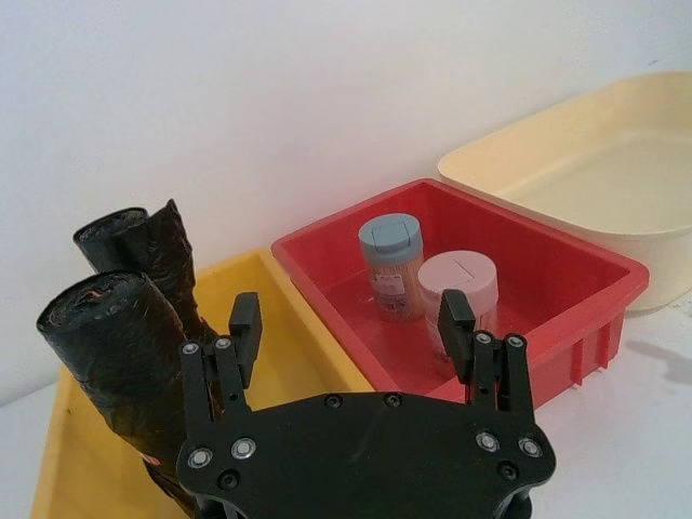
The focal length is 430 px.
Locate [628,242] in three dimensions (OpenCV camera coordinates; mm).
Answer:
(183, -14, 274)

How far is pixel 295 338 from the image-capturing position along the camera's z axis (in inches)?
14.99

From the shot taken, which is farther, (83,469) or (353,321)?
(353,321)

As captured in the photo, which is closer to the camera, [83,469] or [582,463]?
[582,463]

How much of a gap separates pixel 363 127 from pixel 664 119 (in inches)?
15.27

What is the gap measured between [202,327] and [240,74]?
0.235 metres

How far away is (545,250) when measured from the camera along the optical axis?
0.314 m

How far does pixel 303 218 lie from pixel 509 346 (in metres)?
0.356

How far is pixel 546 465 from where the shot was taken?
3.83 inches

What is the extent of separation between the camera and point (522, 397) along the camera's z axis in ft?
0.430

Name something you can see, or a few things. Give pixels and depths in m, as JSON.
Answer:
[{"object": "garbage bag", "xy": [114, 346], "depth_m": 0.177}]

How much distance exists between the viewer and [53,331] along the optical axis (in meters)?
0.172

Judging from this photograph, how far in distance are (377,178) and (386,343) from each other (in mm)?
219

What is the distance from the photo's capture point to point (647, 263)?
28.0 centimetres

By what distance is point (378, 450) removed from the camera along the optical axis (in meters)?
0.099

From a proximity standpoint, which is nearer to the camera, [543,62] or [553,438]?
[553,438]

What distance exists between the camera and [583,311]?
239 mm

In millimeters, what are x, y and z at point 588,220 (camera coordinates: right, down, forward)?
(245, -45, 429)
